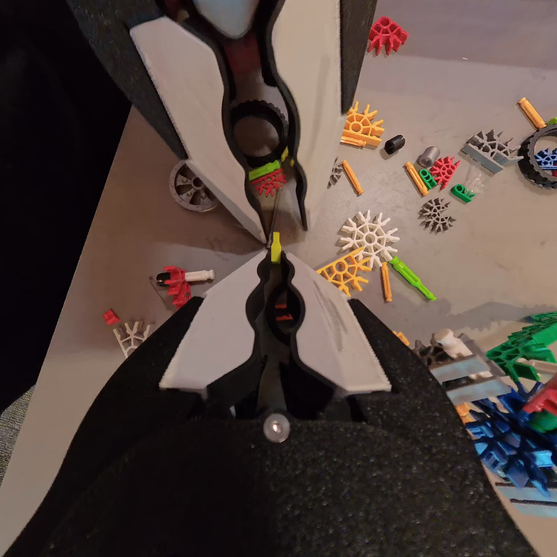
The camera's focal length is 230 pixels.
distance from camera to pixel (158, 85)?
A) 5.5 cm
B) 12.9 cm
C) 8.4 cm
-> C)
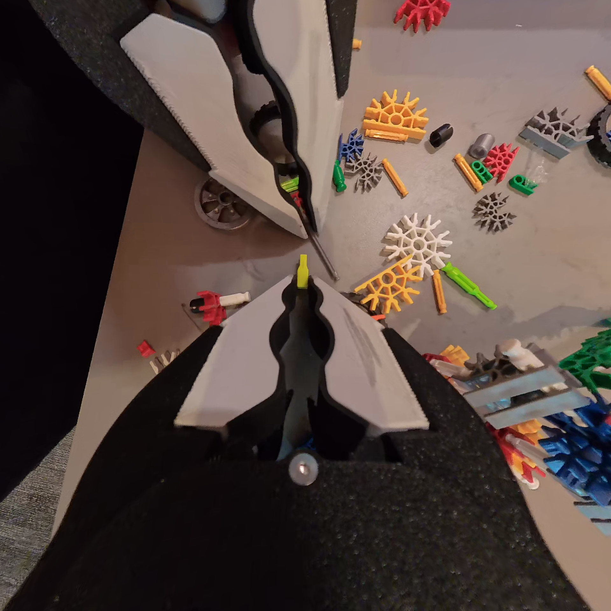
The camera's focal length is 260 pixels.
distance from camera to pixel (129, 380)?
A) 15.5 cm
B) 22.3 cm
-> A)
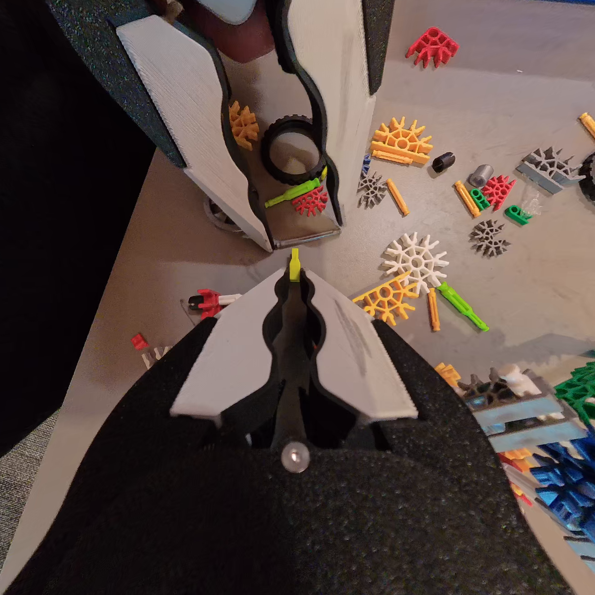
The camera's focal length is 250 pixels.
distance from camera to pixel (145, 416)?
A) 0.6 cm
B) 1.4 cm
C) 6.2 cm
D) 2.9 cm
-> C)
